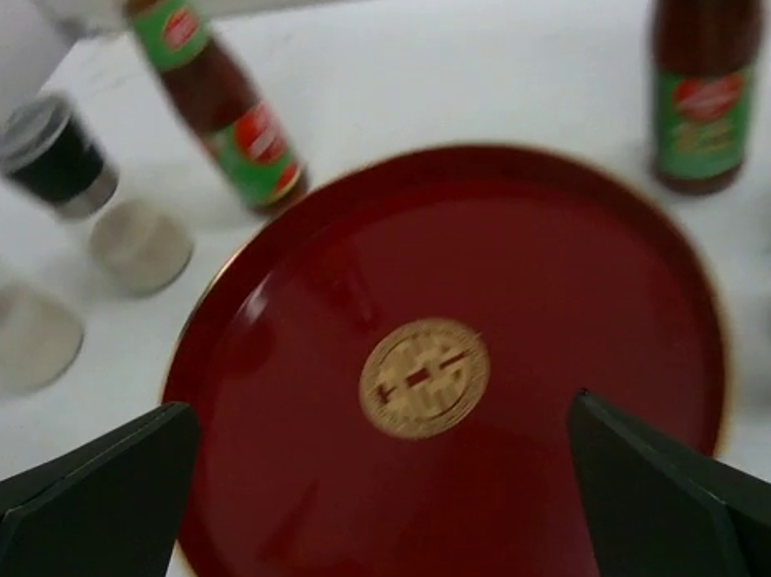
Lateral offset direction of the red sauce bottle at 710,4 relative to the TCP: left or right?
right
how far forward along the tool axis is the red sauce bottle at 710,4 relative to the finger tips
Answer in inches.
7.7
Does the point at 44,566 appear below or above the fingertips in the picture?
below
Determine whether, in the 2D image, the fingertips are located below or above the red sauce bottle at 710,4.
below
